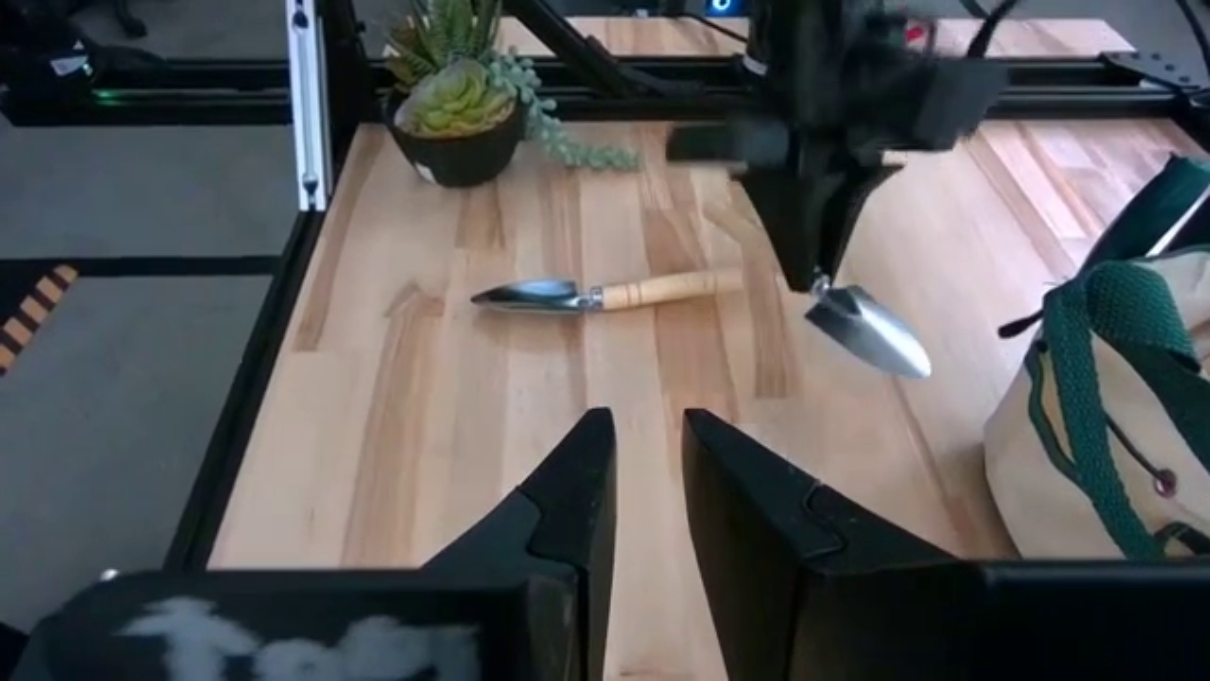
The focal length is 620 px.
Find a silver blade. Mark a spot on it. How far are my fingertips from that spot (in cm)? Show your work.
Where the fingertips would meet: at (661, 441), depth ≈ 10.9 cm
Silver blade: at (549, 296), depth ≈ 39.1 cm
Forward = object depth − fingertip depth = 39.1 − 10.9 = 28.2 cm
Right of the fingertips ≈ -4.4 cm
Down from the fingertips ≈ -4.4 cm
Total distance = √(forward² + right² + down²) = √(28.2² + (-4.4)² + (-4.4)²) = 28.9 cm
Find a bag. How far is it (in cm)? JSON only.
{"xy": [1099, 424], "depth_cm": 22.0}
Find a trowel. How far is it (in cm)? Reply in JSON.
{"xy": [846, 313], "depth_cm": 33.5}
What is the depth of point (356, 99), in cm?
49.4
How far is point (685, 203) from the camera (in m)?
0.464
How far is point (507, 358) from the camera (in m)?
0.373
